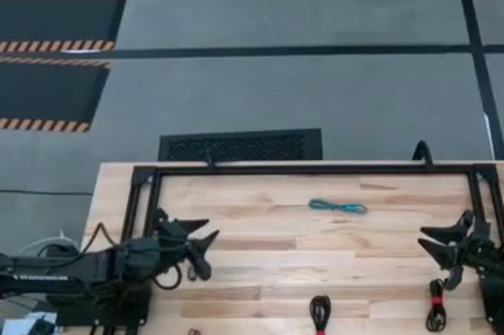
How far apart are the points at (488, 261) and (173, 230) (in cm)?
62.5
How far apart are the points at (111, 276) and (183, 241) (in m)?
0.151
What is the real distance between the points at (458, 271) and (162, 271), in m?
0.591
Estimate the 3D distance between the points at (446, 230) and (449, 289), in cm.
12.5
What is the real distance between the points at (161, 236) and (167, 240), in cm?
2.1
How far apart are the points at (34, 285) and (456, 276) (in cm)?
81.8
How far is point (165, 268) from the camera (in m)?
0.886
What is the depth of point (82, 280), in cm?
81.6
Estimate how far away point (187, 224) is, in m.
0.944
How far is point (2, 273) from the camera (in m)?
0.764
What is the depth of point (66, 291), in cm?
87.7
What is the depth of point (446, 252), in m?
0.850
